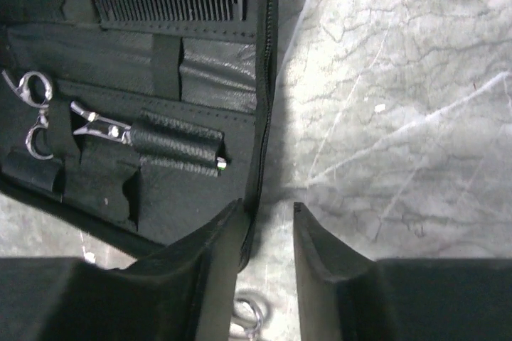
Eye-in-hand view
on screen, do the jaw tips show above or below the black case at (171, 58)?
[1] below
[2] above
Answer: 1
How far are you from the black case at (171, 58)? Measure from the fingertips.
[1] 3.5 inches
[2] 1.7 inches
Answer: 1
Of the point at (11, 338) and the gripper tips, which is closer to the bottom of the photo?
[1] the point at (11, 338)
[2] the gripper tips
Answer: 1
